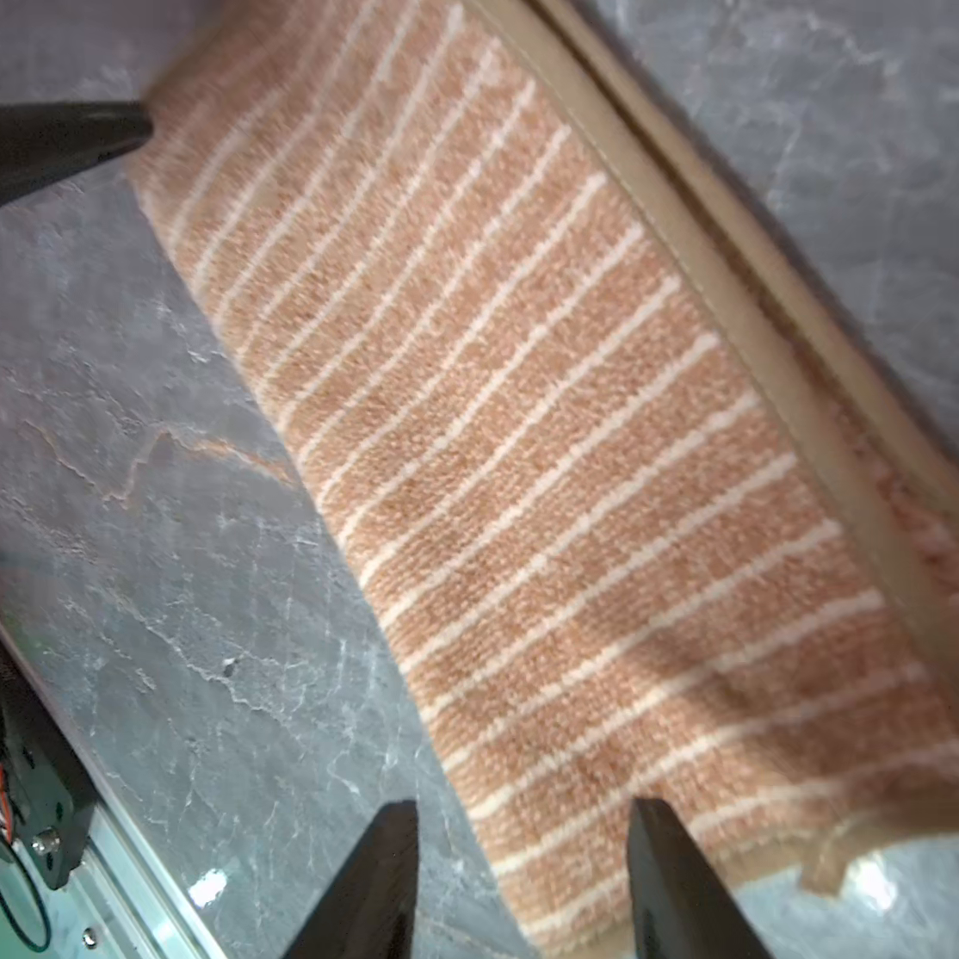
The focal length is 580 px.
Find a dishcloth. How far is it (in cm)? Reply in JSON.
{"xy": [700, 593], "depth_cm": 12.6}
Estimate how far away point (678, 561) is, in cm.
12.8
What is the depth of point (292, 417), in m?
0.187
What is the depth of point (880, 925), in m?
0.118
